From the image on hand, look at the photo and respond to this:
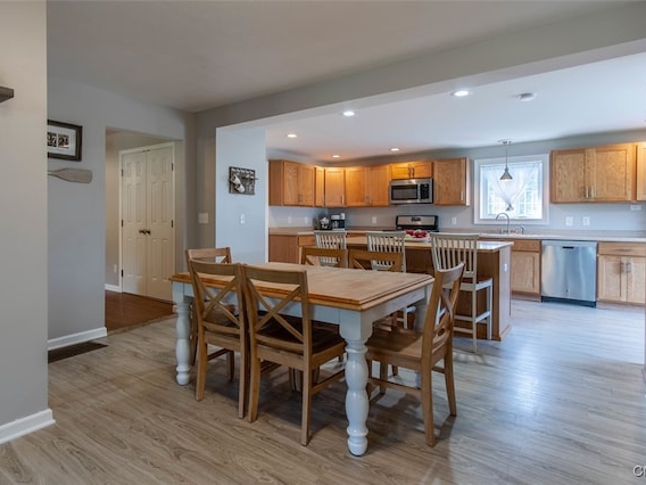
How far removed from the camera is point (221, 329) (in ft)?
7.46

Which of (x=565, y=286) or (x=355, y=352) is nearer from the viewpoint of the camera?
(x=355, y=352)

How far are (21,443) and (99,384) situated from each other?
709mm

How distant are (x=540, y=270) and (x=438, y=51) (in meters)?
3.69

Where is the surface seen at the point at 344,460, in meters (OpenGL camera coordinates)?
(0.10, -1.00, -1.80)

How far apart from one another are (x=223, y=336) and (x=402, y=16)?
2198 mm

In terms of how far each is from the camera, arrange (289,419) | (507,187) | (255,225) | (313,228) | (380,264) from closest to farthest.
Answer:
(289,419) → (380,264) → (255,225) → (507,187) → (313,228)

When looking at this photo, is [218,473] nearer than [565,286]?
Yes

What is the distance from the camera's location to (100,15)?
7.61 ft

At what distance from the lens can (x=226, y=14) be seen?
7.61ft

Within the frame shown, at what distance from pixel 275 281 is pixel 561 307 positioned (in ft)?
15.0

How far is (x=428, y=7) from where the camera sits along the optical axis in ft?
7.46

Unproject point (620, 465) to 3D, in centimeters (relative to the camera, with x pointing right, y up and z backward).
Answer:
(134, -100, -179)

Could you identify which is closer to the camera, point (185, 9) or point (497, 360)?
point (185, 9)

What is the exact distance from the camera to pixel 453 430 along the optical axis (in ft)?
6.72

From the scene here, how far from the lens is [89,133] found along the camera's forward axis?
139 inches

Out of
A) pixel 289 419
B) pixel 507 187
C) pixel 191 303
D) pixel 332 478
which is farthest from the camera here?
pixel 507 187

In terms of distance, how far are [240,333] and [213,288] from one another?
0.35 m

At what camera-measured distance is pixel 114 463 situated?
69.1 inches

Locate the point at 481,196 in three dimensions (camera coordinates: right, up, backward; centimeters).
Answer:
(256, 74, -638)

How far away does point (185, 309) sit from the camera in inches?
100

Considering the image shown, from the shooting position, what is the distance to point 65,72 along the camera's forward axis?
319 centimetres

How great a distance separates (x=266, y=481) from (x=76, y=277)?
2809 millimetres
